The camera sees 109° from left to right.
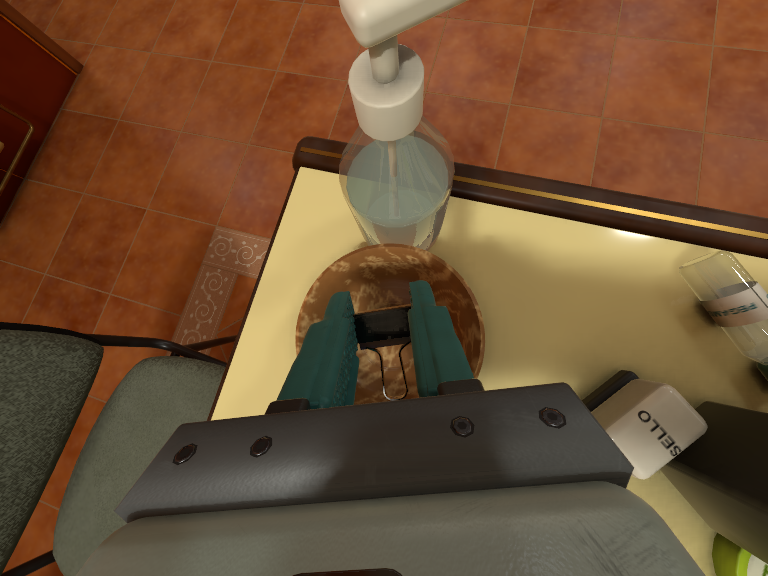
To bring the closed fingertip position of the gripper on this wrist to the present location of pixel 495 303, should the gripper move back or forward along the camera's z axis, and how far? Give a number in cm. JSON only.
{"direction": "forward", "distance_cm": 5.9}

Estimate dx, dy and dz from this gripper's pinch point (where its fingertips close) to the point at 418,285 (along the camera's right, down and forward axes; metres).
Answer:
(0.018, -0.013, -0.015)

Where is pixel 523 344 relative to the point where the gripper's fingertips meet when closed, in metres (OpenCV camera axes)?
(0.105, 0.031, 0.052)

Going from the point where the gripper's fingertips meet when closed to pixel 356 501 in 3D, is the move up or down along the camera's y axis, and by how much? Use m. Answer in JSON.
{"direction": "down", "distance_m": 0.026}

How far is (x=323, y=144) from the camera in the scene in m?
0.250

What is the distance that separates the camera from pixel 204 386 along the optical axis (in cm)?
52.6

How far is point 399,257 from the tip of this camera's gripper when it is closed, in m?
0.043

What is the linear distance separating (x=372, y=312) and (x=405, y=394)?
50 millimetres

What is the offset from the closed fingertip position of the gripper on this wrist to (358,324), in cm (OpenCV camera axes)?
(-1.3, 0.8, -0.6)

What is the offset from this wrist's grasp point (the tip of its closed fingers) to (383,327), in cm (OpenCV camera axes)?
(0.0, 1.0, -0.7)

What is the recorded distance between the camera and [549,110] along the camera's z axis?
106.2 centimetres

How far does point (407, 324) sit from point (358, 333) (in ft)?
0.087

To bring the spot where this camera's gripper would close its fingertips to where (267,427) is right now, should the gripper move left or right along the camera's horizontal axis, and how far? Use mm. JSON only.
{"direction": "left", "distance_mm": 27}

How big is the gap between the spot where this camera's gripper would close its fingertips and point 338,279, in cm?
4.8

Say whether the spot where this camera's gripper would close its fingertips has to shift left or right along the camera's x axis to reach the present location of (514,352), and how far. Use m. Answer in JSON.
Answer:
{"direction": "right", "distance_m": 0.098}

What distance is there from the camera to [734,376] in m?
0.187

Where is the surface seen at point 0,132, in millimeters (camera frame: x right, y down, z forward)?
(-1636, -663, 1169)

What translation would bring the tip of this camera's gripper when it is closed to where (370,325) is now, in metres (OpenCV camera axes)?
(-0.007, 0.009, -0.007)

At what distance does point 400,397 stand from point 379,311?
5.0cm

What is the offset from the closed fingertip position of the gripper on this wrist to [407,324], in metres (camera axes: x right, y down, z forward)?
(0.013, 0.008, -0.008)
